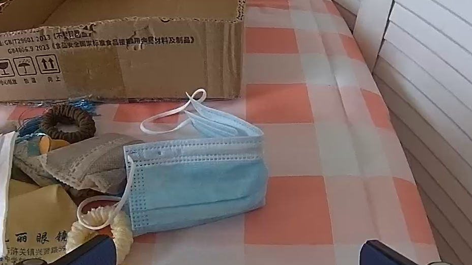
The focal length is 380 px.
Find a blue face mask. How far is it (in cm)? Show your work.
Location: (182, 184)
Edges: (128, 172), (262, 143)
Span in pixels = sqrt((262 - 128)^2 + (172 - 143)^2) = 137 px
Physical span: about 8.1 cm
Depth = focal length * physical span / span in pixels = 380 * 8.1 / 137 = 22.5 cm
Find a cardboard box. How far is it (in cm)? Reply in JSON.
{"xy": [137, 23], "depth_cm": 26.7}
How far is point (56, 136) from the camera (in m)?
0.27
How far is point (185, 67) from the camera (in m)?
0.30
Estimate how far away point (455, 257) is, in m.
0.38
